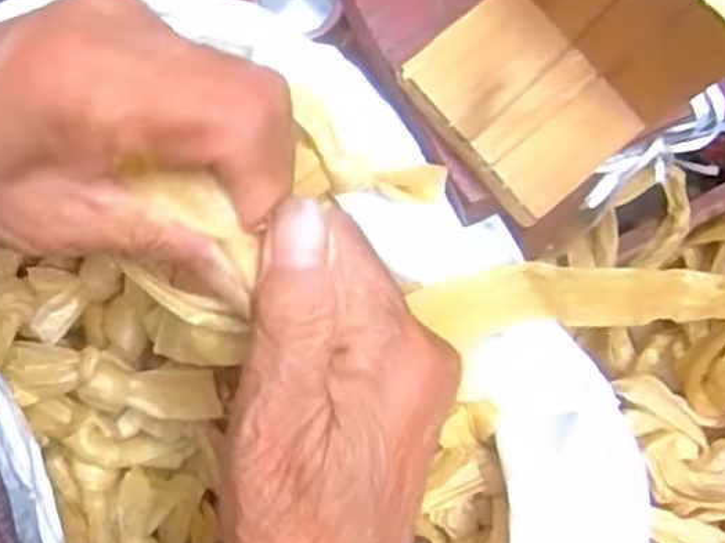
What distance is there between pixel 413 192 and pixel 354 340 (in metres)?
0.137

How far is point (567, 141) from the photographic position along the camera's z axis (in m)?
0.338

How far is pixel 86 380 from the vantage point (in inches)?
11.72

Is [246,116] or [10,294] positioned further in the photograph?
[10,294]

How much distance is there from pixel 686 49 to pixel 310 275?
16.5 cm

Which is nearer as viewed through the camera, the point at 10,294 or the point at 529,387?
the point at 10,294

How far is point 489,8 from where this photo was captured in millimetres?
343

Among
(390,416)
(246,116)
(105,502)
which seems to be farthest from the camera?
(105,502)

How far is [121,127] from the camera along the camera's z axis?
0.185m

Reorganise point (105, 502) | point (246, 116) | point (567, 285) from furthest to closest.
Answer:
point (567, 285) → point (105, 502) → point (246, 116)

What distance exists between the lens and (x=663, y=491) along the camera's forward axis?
634 mm

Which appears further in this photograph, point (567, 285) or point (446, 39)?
point (567, 285)

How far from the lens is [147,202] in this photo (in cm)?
21.0

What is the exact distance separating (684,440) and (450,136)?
41.4 centimetres

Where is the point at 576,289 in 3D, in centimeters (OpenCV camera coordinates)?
(9.3, 0.7, 38.2)

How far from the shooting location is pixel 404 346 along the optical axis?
218 mm

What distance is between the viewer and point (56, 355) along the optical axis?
30.4 centimetres

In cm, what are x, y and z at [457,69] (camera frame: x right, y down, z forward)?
(3.8, -8.1, 33.8)

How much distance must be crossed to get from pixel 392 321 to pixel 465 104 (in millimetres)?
144

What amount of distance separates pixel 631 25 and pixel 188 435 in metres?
0.225

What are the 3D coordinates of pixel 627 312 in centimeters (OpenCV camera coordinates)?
(12.3, 1.9, 40.8)

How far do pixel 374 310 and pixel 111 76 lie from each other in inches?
3.45

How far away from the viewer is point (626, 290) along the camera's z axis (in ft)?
1.350
